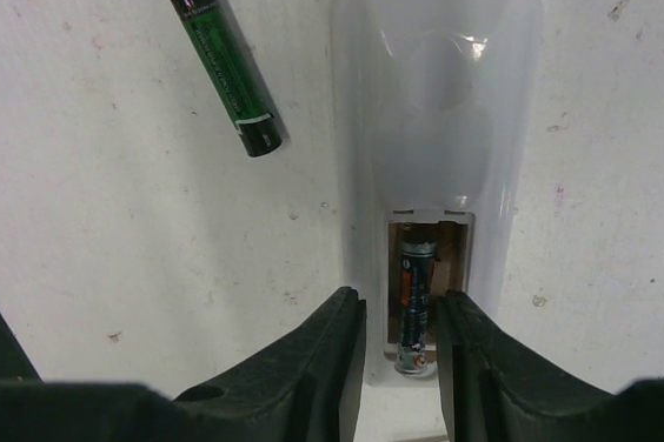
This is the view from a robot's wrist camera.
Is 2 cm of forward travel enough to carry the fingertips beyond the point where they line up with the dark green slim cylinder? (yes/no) no
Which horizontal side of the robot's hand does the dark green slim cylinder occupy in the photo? left
